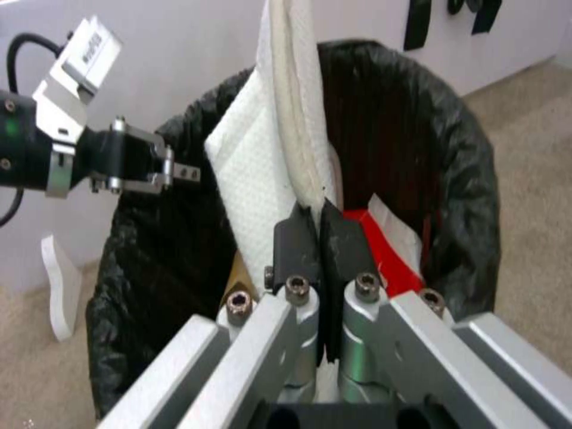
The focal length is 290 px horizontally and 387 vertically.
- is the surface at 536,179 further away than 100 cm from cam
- Nope.
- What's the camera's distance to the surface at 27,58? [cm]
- 45.4 cm.
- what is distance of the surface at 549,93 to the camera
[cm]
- Its depth is about 86.3 cm.
